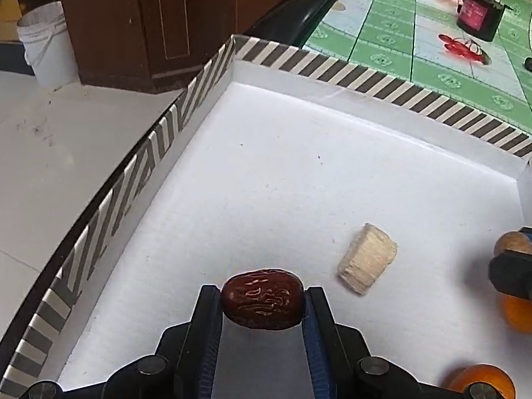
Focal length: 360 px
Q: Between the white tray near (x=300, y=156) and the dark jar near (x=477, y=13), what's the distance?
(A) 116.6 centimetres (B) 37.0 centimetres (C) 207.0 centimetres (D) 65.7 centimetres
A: (B) 37.0 centimetres
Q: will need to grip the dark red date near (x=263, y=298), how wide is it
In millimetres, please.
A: 27 millimetres
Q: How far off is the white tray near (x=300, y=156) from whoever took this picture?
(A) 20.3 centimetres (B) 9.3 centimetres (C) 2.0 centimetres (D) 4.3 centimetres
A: (A) 20.3 centimetres
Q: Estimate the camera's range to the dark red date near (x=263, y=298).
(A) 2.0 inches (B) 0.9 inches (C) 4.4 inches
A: (C) 4.4 inches
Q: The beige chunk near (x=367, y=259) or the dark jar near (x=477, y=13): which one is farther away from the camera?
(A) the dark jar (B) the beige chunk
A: (A) the dark jar
